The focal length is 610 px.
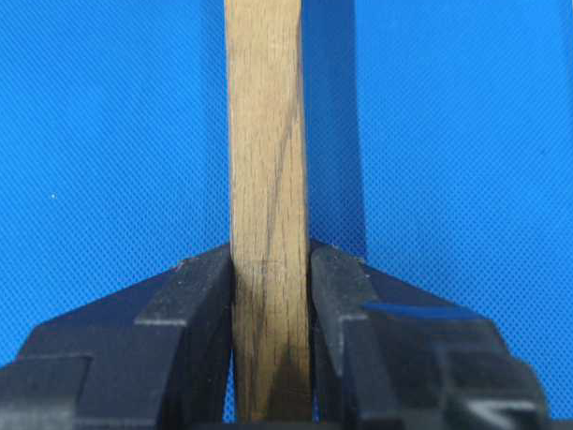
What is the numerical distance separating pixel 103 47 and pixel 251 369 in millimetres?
116

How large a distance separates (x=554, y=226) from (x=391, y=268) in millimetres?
49

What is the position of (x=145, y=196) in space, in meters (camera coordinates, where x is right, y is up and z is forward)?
(-0.041, 0.006, 0.178)

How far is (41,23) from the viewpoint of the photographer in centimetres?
19.5

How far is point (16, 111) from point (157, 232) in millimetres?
60

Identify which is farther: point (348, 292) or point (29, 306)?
point (29, 306)

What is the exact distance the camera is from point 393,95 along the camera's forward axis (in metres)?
0.189

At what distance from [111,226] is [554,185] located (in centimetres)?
13.0

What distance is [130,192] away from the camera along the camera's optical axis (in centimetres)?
17.9

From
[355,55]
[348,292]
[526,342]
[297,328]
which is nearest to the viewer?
[348,292]

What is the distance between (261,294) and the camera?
0.451ft

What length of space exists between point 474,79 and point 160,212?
0.344 feet

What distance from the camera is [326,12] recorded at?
19.7 centimetres

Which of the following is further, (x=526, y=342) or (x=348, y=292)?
(x=526, y=342)

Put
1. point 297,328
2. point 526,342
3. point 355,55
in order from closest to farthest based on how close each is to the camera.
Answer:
point 297,328 → point 526,342 → point 355,55

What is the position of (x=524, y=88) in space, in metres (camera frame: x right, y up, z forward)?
(0.074, 0.039, 0.190)

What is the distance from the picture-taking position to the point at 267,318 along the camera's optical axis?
137 millimetres

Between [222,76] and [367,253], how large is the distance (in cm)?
7.1

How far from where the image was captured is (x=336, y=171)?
0.181 meters

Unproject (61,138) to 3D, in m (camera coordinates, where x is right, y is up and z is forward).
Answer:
(-0.068, 0.023, 0.184)

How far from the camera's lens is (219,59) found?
0.627ft

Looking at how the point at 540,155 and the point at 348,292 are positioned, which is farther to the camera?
the point at 540,155

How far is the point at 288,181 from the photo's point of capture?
0.139m
